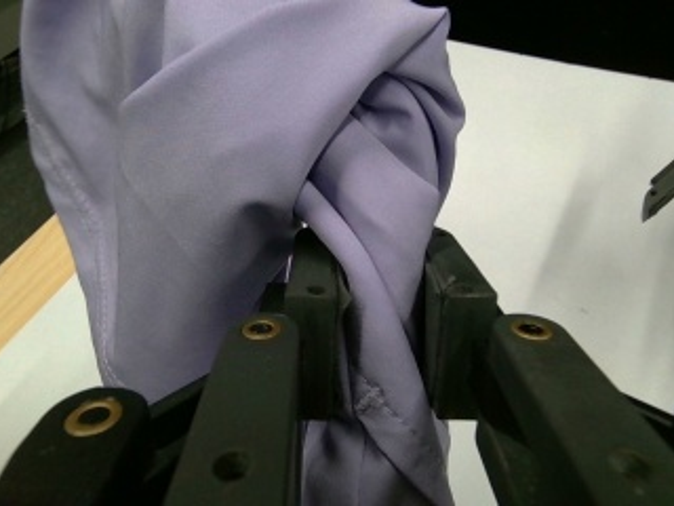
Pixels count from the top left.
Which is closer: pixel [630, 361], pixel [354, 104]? pixel [354, 104]
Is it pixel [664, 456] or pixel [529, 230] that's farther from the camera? pixel [529, 230]
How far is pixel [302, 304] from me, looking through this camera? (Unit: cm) 7.9 centimetres
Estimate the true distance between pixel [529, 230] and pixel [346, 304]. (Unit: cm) 31.6 centimetres
